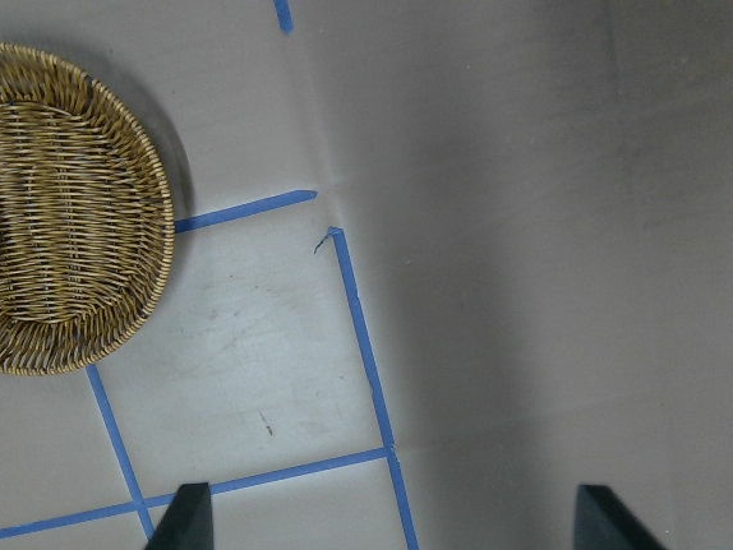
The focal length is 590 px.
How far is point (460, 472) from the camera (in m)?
0.529
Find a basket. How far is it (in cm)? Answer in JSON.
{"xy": [28, 141], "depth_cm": 46.0}
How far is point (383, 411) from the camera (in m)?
0.516
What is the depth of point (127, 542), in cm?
54.6
